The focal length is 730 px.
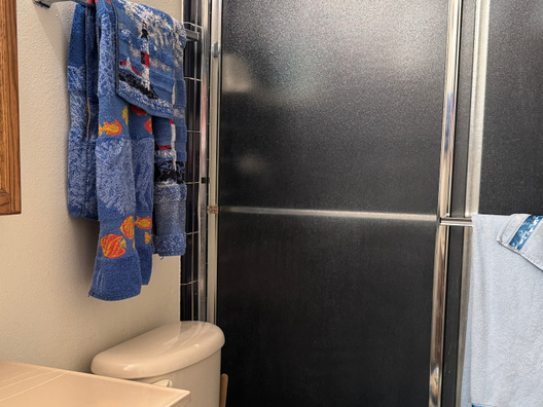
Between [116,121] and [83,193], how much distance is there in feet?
0.55

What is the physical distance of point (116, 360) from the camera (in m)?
1.51

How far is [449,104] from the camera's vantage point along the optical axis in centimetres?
184

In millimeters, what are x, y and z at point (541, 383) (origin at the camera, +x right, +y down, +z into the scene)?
(628, 425, 1765)

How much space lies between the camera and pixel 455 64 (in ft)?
6.04

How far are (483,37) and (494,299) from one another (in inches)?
24.8

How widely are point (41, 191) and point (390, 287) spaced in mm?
949

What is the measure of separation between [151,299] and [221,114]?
22.2 inches

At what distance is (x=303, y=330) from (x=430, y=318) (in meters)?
0.34

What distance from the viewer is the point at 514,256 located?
5.84 feet

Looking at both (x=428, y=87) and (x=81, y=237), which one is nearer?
(x=81, y=237)

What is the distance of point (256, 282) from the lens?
80.7 inches

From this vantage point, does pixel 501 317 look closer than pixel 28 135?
No

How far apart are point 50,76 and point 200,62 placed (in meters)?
0.67

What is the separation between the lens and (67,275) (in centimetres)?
151

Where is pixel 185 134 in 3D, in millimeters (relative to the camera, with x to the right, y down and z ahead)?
(-207, -166, 1731)

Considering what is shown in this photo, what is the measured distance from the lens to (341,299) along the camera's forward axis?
1.97 meters

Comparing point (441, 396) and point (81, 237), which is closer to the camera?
point (81, 237)

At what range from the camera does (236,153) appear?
6.74 feet

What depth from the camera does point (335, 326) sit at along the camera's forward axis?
1974mm

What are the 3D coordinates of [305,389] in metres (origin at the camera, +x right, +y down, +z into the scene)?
(0.09, 0.52, 2.02)
